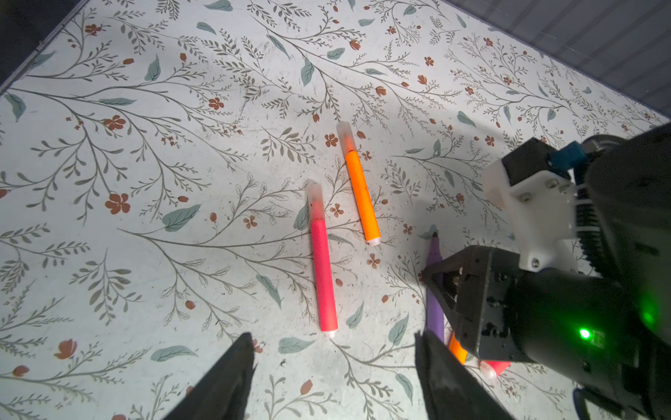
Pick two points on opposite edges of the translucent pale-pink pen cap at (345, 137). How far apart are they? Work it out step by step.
Physical size ≈ 3.8 cm
Endpoints: (341, 121), (350, 151)
Size in pixels = √((350 − 341)² + (151 − 121)²) = 31 px
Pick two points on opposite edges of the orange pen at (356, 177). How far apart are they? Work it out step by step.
Physical size ≈ 13.9 cm
Endpoints: (341, 121), (375, 245)
Size in pixels = √((375 − 341)² + (245 − 121)²) = 129 px
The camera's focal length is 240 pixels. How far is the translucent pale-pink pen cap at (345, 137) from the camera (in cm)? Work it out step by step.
Distance = focal length × physical size / size in pixels = 240 × 3.8 / 31 = 29.4 cm
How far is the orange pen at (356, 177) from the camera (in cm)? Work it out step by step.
Distance = focal length × physical size / size in pixels = 240 × 13.9 / 129 = 25.9 cm
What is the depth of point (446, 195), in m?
0.292
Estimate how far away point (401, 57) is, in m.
0.342
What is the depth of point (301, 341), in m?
0.208
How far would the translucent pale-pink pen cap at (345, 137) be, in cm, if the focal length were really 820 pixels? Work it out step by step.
Distance = focal length × physical size / size in pixels = 820 × 3.8 / 31 = 100.5 cm
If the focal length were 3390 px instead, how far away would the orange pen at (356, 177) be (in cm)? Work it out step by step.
Distance = focal length × physical size / size in pixels = 3390 × 13.9 / 129 = 365.3 cm
